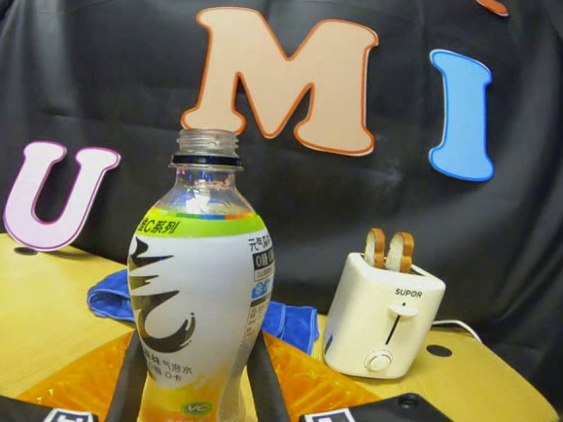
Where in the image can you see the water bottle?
(196, 309)

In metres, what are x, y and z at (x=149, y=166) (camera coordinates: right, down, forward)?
(-0.285, -0.110, 0.628)

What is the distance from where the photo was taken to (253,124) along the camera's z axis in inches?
22.73

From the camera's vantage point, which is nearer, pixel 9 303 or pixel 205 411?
pixel 205 411

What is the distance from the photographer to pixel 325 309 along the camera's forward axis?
2.126ft

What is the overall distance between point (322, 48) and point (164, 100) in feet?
1.173

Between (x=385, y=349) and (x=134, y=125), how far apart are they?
2.230 ft

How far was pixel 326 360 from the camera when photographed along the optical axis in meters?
0.404

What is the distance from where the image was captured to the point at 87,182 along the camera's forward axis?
618 millimetres

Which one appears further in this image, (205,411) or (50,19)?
(50,19)

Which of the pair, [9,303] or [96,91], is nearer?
[9,303]

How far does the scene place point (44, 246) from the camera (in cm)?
55.0

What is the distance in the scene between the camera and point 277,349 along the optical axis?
0.125 metres

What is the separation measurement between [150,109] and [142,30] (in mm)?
238

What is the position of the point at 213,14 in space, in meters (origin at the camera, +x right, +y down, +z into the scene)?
(-0.113, -0.470, 0.525)

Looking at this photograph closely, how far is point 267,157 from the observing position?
599 mm

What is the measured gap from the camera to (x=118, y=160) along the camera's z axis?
0.634 metres

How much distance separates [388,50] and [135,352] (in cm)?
70.9
